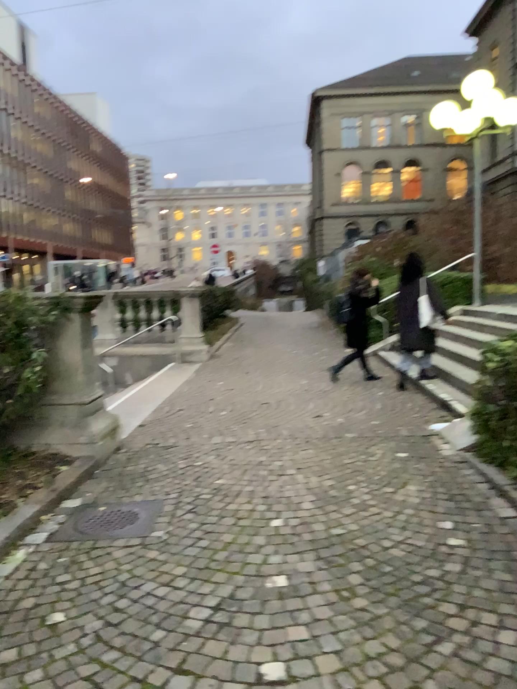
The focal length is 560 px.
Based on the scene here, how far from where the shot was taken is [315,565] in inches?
113

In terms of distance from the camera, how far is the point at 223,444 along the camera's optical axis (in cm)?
498

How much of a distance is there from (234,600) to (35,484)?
7.35ft

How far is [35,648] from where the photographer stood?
230 centimetres

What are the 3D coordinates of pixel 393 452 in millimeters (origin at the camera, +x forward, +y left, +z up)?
(4680, -1128, -958)

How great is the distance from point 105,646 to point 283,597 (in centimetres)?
80

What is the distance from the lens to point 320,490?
12.9ft

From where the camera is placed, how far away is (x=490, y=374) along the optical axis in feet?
14.8

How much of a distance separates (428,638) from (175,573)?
127 centimetres

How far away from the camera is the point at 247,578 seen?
2.78 m

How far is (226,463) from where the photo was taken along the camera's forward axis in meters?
4.53

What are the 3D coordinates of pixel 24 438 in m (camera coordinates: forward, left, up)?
(4.76, 1.97, -0.86)

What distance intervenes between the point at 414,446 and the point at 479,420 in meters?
0.65

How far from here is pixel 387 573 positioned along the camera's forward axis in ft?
9.04

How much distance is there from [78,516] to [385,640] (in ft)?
7.13

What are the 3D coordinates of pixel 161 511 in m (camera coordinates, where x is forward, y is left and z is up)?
(3.64, 0.62, -1.13)

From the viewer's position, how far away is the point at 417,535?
3.13 metres
